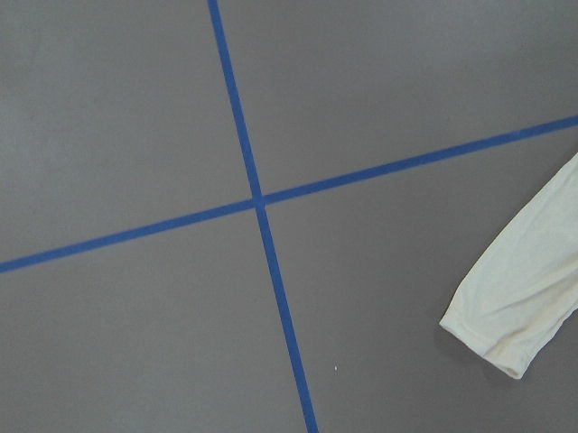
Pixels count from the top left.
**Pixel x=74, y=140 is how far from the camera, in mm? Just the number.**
440

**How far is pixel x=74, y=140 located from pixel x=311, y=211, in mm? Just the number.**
259

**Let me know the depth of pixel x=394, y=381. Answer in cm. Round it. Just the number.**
40

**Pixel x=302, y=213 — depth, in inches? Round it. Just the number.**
17

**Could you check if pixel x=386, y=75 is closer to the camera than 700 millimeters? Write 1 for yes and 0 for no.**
1

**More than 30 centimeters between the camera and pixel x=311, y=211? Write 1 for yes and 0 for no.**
1

